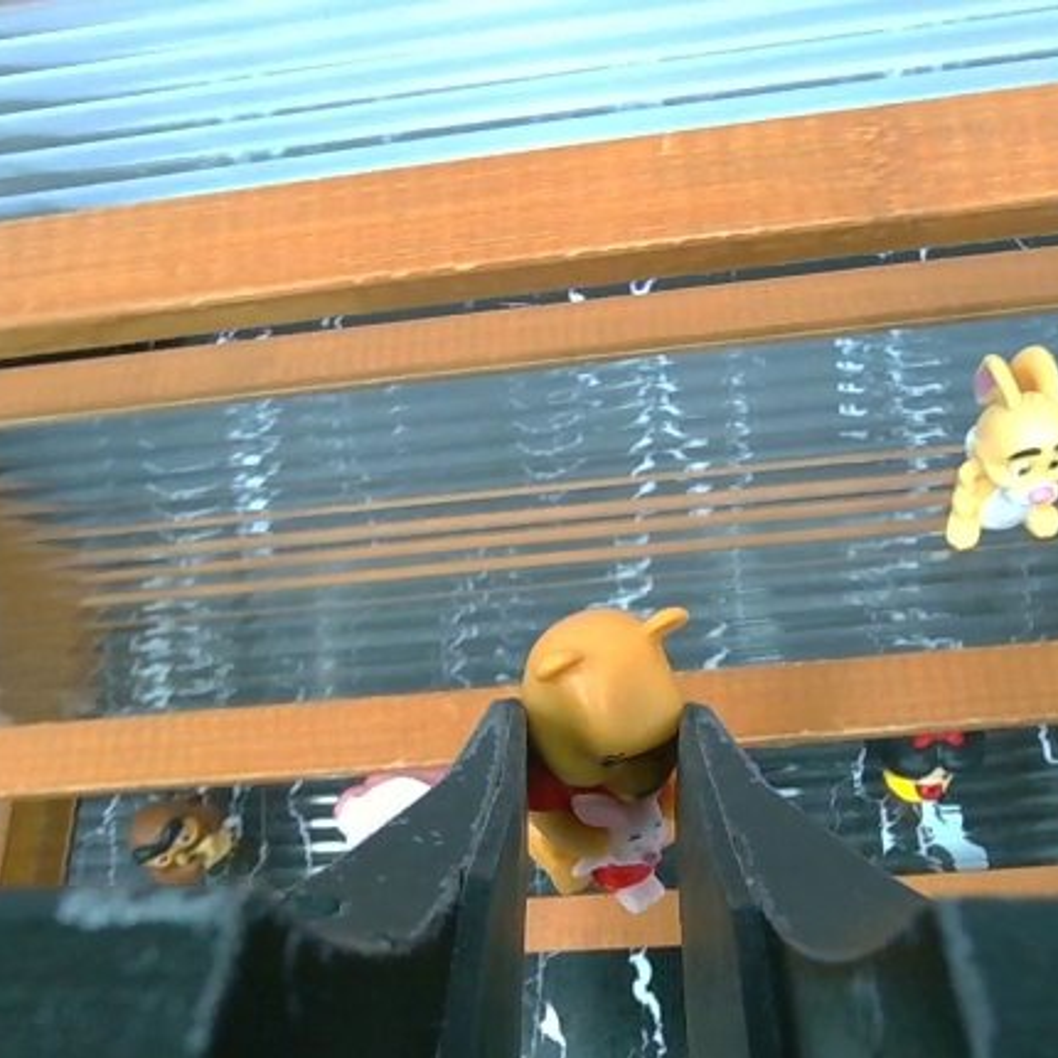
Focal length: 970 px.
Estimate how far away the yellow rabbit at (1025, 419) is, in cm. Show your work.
Physical size ≈ 4.7 cm
Endpoints: (1003, 528), (1040, 347)
Size in the image = √((1040 − 1003)² + (528 − 347)²) = 185 px
Distance = focal length × physical size / size in the image = 970 × 4.7 / 185 = 24.6 cm
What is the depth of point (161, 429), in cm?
30.8
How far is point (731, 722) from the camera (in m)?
0.247
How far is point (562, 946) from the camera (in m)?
0.360
